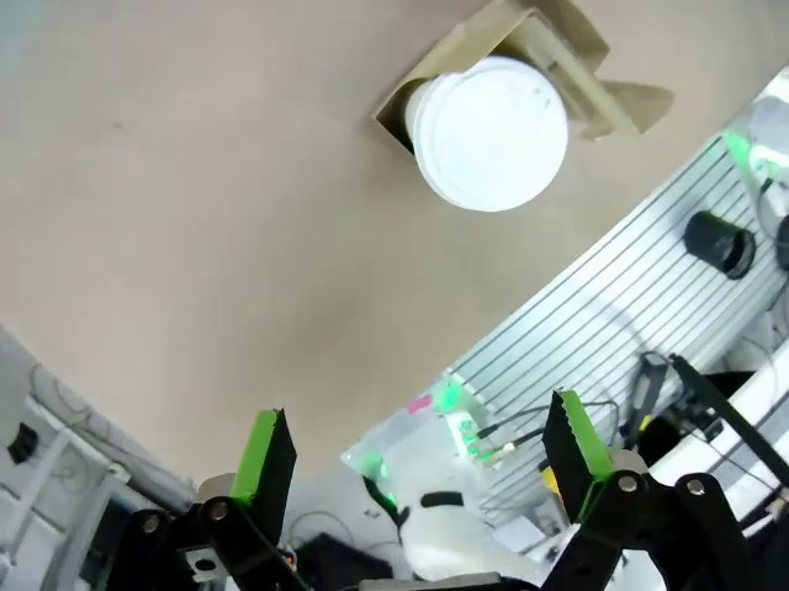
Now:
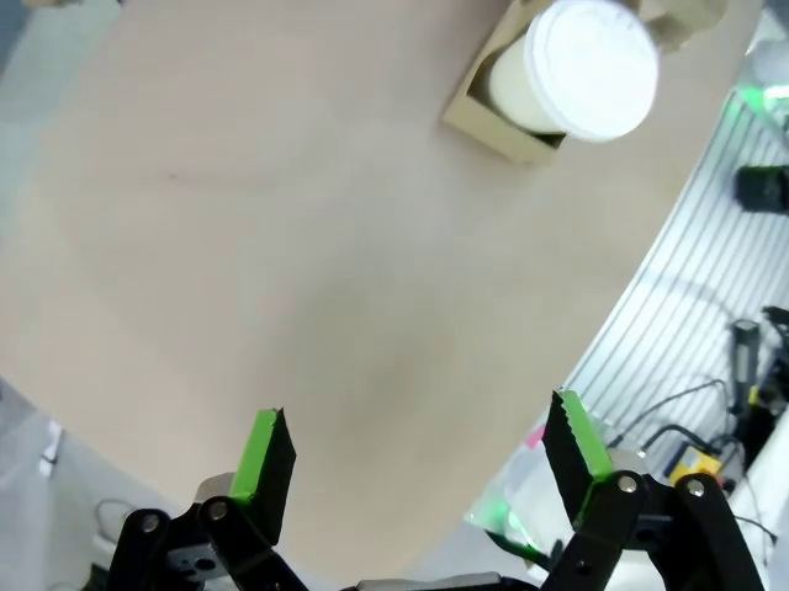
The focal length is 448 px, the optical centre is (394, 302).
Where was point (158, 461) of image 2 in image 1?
[76, 364]
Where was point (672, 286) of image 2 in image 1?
[588, 302]
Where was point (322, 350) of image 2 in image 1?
[221, 301]
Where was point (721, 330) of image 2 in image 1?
[629, 356]
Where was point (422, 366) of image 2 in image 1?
[306, 333]
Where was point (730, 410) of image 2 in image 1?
[619, 429]
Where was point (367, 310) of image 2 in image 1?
[265, 276]
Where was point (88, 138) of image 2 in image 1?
[47, 70]
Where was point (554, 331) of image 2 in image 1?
[435, 330]
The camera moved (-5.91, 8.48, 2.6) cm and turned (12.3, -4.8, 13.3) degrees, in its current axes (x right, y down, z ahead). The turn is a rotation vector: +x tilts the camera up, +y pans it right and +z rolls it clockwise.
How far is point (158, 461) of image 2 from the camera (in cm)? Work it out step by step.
In image 1: (76, 364)
Lens distortion: too large to triangulate
Depth by eye ≈ 42.3 cm
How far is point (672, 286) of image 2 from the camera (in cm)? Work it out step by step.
In image 1: (588, 302)
Lens distortion: too large to triangulate
Depth by eye ≈ 58.3 cm
